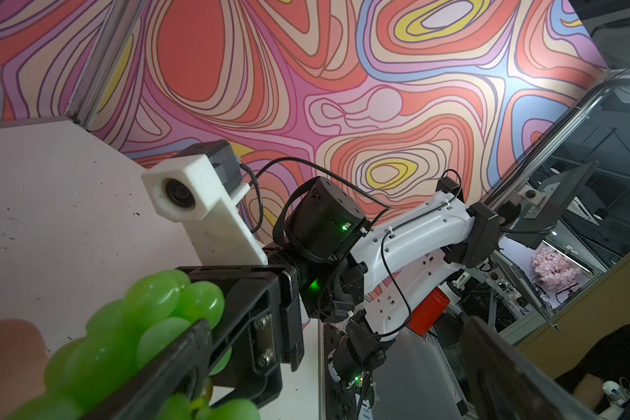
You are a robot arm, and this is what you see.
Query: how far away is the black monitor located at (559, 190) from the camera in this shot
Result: 66 cm
